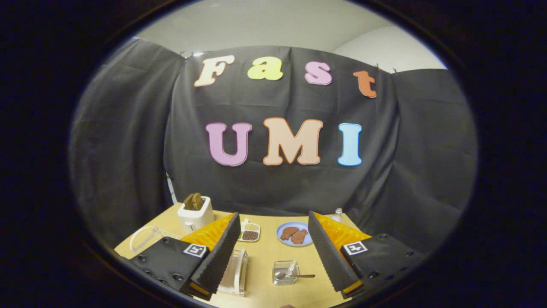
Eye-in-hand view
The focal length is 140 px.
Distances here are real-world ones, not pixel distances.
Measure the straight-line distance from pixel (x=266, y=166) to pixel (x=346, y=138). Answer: 21.3 inches
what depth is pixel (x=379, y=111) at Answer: 28.7 inches
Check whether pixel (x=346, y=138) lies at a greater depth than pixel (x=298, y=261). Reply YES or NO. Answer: YES
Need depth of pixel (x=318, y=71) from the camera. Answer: 29.5 inches
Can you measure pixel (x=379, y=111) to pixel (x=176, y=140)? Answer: 56.8 inches
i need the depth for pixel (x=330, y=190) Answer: 32.2 inches
